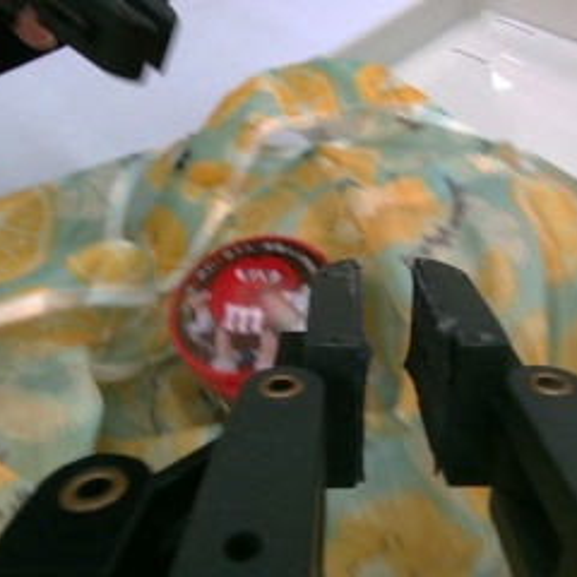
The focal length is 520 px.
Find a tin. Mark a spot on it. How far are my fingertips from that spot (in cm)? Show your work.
Where the fingertips would meet: pixel (396, 318), depth ≈ 11.2 cm
Tin: pixel (239, 313), depth ≈ 18.4 cm
Forward = object depth - fingertip depth = 18.4 - 11.2 = 7.2 cm
Right of the fingertips ≈ -5.0 cm
Down from the fingertips ≈ 0.3 cm
Straight-line distance = √(forward² + right² + down²) = √(7.2² + (-5.0)² + 0.3²) = 8.8 cm
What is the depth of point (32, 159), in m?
0.382
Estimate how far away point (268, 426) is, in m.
0.065
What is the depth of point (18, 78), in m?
0.456
